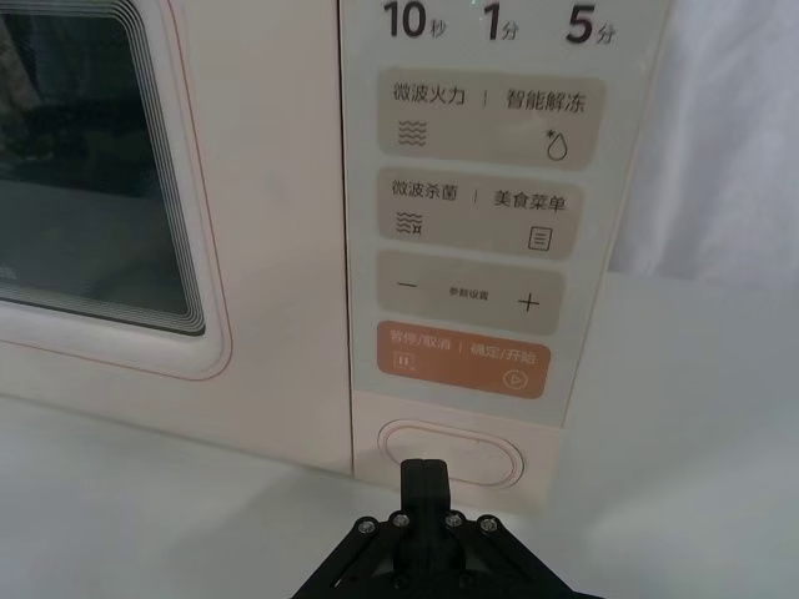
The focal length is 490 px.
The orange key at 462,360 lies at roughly 0.17 m from the camera.
